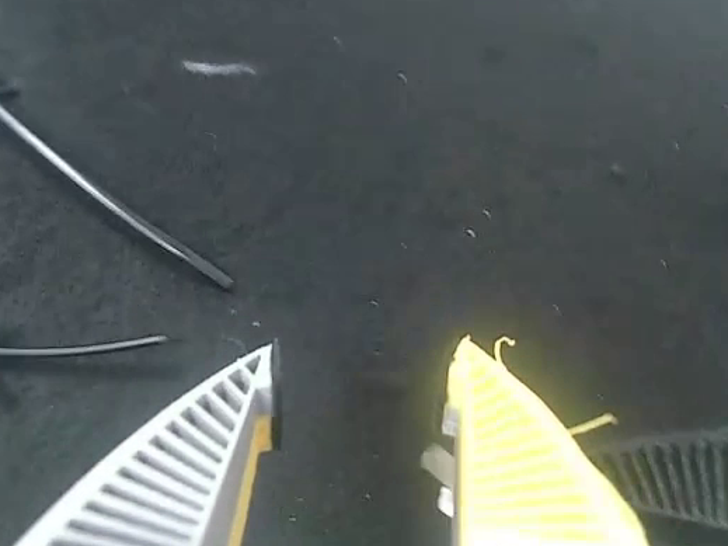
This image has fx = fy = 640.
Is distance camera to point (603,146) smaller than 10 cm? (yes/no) No.
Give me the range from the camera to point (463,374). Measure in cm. Approximately 10.7 cm.
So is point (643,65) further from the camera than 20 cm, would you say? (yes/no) Yes.
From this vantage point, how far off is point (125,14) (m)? Approximately 0.301 m.
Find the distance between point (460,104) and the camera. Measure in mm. Approximately 306 mm.
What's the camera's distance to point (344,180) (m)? Approximately 0.269 m.
